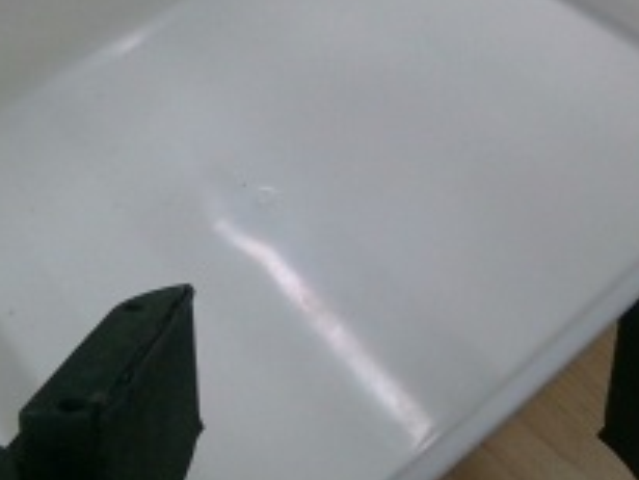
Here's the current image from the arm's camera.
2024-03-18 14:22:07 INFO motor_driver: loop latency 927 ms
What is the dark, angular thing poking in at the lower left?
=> A gripper finger
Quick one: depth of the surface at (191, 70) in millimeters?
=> Measured from the camera, the surface at (191, 70) is 234 mm away.
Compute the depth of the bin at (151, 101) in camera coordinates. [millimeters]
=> Seen from the camera, the bin at (151, 101) lies at a depth of 229 mm.
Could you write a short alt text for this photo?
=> A gripper hovers over an empty, shiny white tray on a wooden surface.
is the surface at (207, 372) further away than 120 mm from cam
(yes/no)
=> Yes.
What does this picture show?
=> It is a close, slightly blurry view of a glossy white tray or bin with a bright streak of reflected light, seen between two dark gripper fingers, with some wood visible at the lower right.
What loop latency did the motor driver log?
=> The motor driver logged a loop latency of 927 ms.
